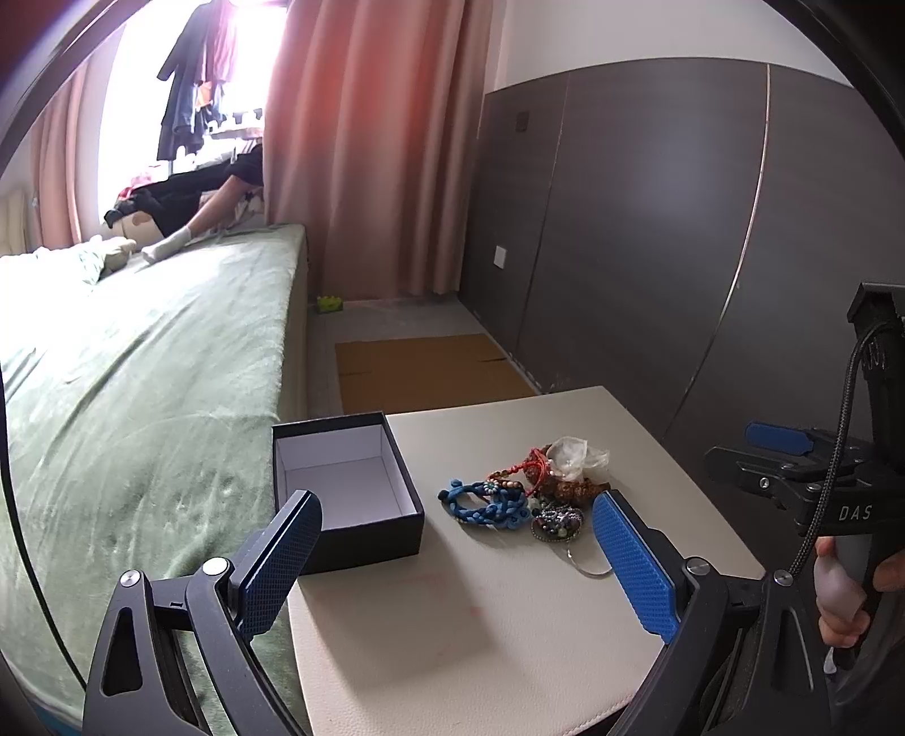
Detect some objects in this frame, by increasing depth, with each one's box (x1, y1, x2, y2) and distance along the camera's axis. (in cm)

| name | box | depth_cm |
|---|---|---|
| blue braided bracelet | [438, 479, 532, 529] | 29.1 |
| black open box | [273, 413, 424, 575] | 31.8 |
| clear plastic bag | [546, 437, 610, 483] | 32.9 |
| brown cardboard sheet | [335, 334, 535, 414] | 123.6 |
| green toy | [316, 296, 343, 314] | 158.3 |

